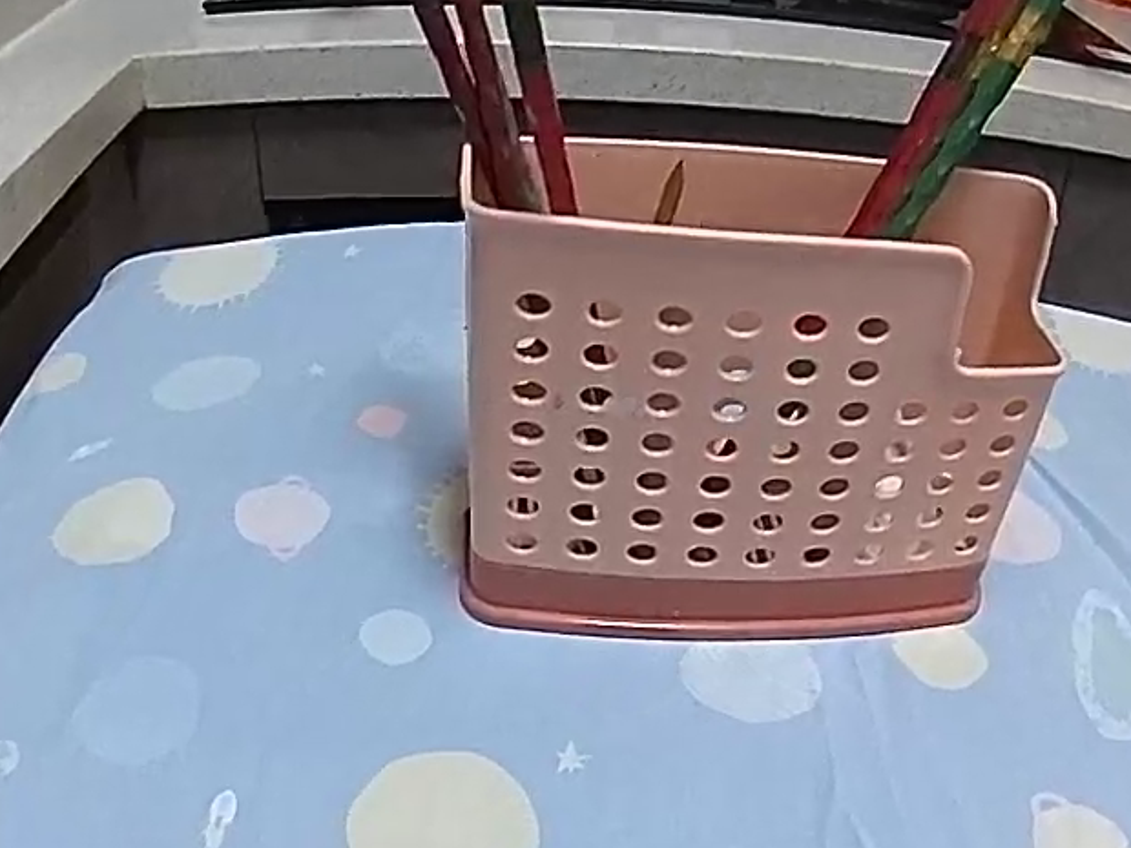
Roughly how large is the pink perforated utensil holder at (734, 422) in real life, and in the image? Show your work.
Physical size ≈ 15.8 cm
Edge pixels: (762, 635), (764, 150)
Size in pixels = √((764 - 762)² + (635 - 150)²) = 485 px
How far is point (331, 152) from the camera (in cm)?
73.7
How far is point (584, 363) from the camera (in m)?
0.305
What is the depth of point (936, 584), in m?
0.372
